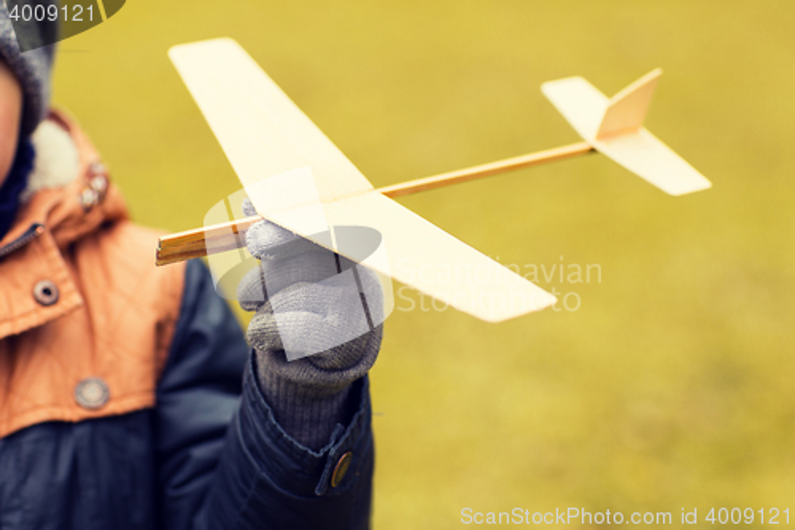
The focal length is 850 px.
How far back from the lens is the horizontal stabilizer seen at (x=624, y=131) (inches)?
21.6
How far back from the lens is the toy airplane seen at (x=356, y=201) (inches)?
16.8
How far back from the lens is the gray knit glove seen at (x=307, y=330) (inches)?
15.5
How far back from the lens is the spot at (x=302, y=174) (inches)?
17.0
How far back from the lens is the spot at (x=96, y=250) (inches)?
20.2
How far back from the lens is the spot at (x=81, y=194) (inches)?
19.5
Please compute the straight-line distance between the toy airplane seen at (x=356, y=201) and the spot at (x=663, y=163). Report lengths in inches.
8.3
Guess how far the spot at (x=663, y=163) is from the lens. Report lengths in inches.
20.6
